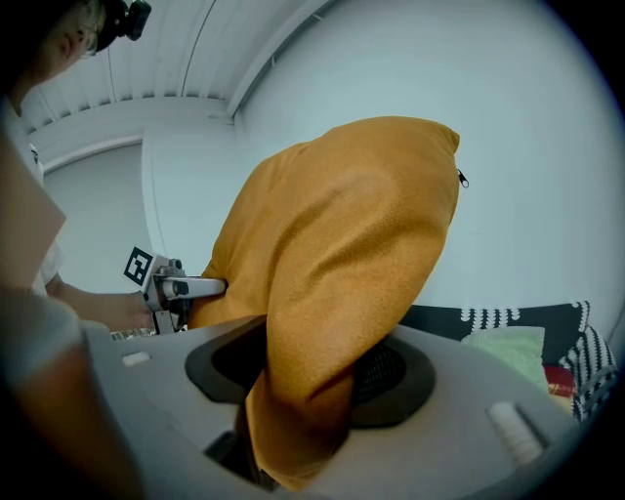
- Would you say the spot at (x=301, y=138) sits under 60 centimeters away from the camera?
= No
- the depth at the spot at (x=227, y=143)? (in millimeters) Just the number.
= 1492
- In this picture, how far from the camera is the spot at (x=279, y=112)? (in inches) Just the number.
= 42.1
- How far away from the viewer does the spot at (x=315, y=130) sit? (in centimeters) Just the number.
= 89.9
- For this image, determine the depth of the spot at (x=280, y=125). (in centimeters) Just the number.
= 111.0
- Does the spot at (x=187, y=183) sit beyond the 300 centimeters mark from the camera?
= No
